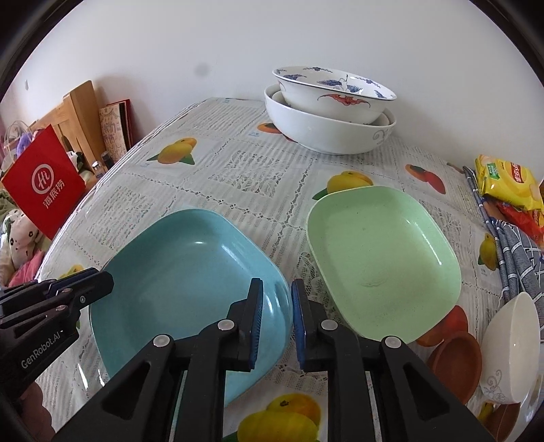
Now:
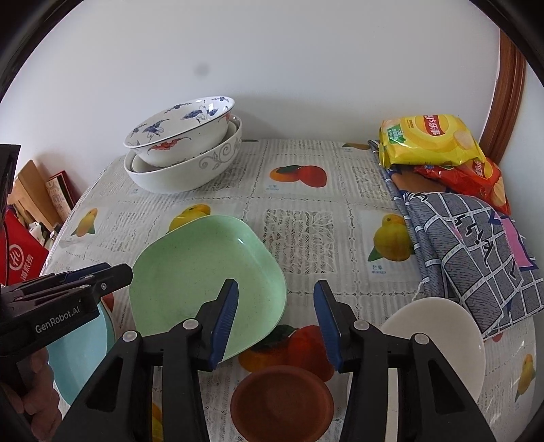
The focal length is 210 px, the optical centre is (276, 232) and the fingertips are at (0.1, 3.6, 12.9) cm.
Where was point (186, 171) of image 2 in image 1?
[356, 134]
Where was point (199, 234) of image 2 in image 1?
[370, 202]
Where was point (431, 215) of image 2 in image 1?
[517, 242]
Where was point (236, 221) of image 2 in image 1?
[412, 201]
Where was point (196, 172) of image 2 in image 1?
[362, 140]
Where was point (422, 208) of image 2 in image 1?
[511, 234]
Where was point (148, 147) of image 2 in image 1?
[327, 92]
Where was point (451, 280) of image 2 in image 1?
[525, 289]
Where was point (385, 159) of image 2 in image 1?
[483, 188]
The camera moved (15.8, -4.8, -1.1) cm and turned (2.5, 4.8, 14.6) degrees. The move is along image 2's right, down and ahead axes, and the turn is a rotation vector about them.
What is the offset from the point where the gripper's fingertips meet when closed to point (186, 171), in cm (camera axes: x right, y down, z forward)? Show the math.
In image 1: (356, 134)
Lens distortion: too large to triangulate
Depth ≈ 22.9 cm
Right of the camera ≈ -10.8 cm
Down from the camera ≈ -7.4 cm
Offset = (right, down, depth) − fingertips = (-10.8, -7.4, 22.9) − (0.1, 3.6, 12.9) = (-10.9, -11.0, 10.0) cm
Would closing now pinch that exact spot? no
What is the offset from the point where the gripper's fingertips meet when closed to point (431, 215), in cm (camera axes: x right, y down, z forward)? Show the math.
In image 1: (517, 242)
Lens distortion: too large to triangulate
Depth ≈ 17.9 cm
Right of the camera ≈ 16.7 cm
Down from the camera ≈ -1.8 cm
Offset = (right, down, depth) − fingertips = (16.7, -1.8, 17.9) − (0.1, 3.6, 12.9) = (16.6, -5.4, 5.0) cm
Would closing now pinch that exact spot? no
